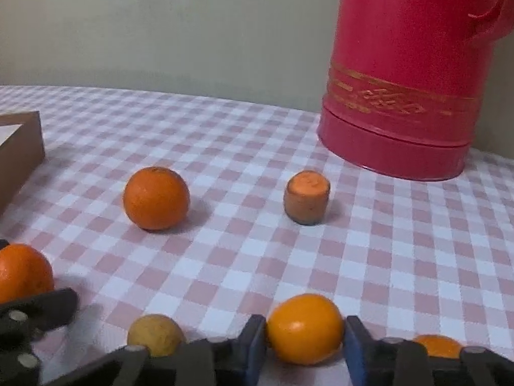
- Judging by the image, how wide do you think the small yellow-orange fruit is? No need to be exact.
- The true width of the small yellow-orange fruit is 0.03 meters.
